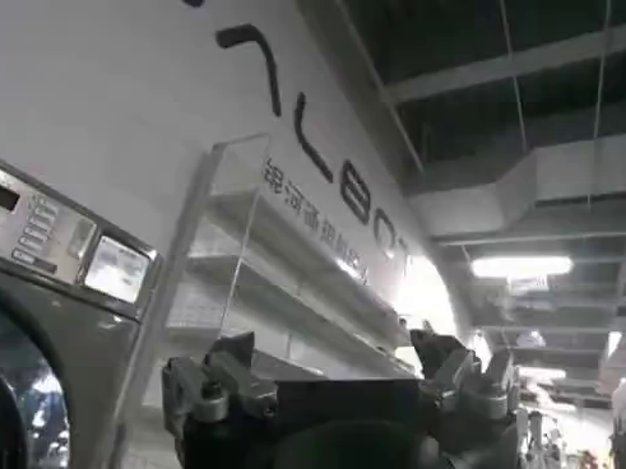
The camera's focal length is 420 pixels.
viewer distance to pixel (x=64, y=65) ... 197.3 cm
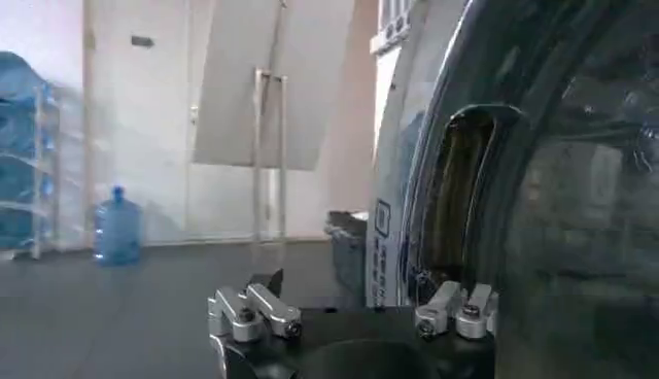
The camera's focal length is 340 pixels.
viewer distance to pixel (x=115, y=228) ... 224.1 cm
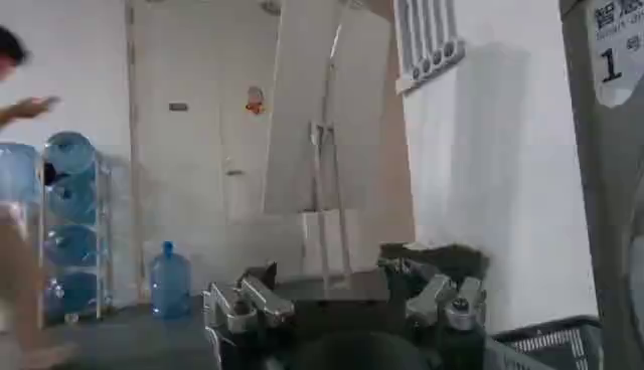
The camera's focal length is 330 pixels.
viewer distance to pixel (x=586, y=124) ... 38.4 cm
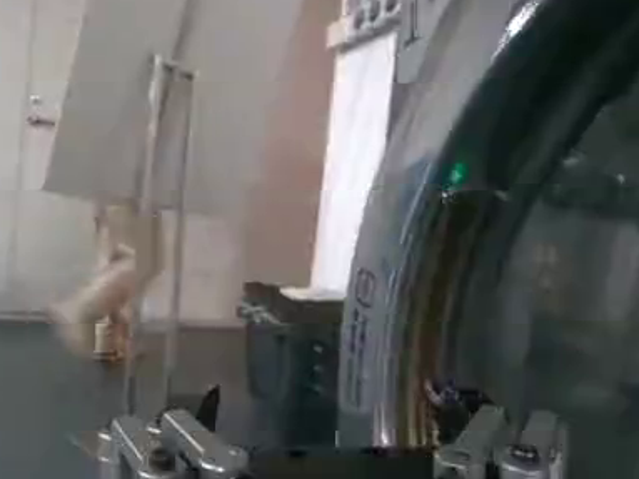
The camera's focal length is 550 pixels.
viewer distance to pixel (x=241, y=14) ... 147.3 cm
